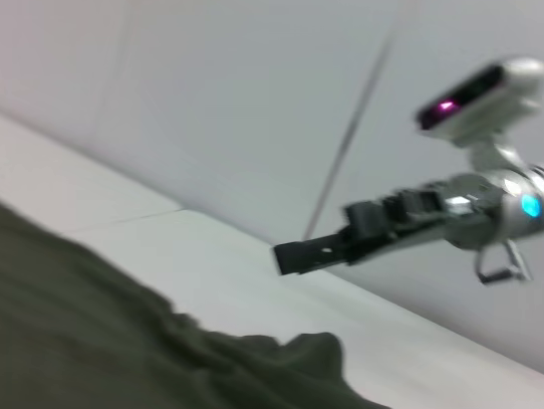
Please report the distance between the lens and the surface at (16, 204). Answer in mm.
670 mm
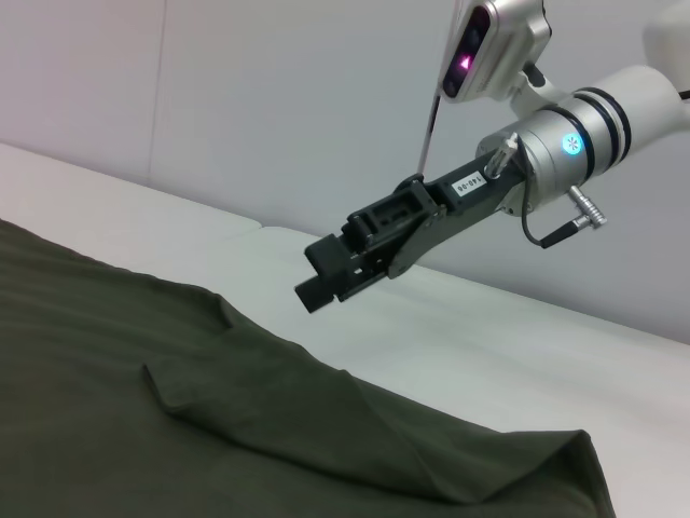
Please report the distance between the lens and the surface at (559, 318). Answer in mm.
723 mm
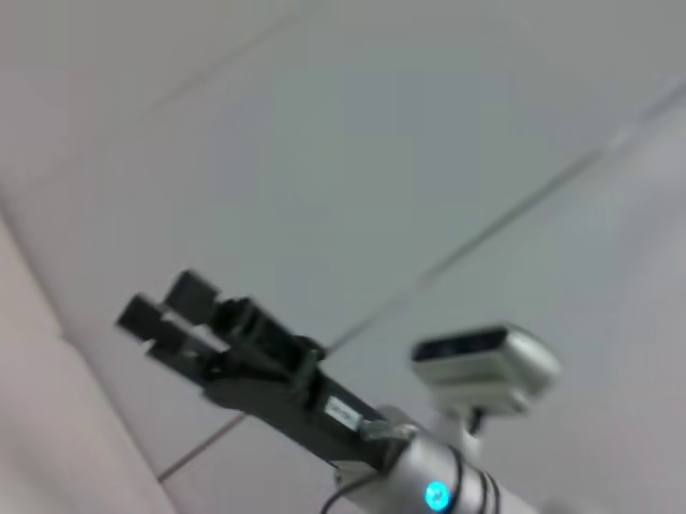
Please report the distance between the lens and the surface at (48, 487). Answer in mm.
456 mm
